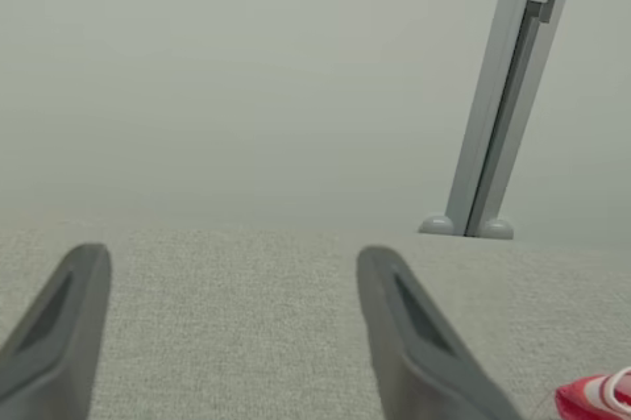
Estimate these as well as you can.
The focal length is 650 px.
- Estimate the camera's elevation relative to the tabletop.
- 19.8 centimeters
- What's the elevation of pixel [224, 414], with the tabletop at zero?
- 0.0 centimeters
